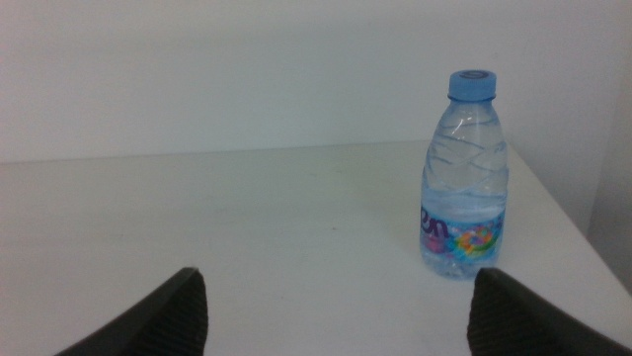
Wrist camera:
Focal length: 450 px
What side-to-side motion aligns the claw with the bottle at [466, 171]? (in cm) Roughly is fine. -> 11 cm right
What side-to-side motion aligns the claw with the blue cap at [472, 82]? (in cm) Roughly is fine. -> 10 cm right
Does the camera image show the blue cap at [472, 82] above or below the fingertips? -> Above
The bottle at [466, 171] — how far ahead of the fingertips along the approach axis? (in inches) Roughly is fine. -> 9 in
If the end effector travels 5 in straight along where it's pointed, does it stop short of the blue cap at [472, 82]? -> Yes
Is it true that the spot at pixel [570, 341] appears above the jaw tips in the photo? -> No
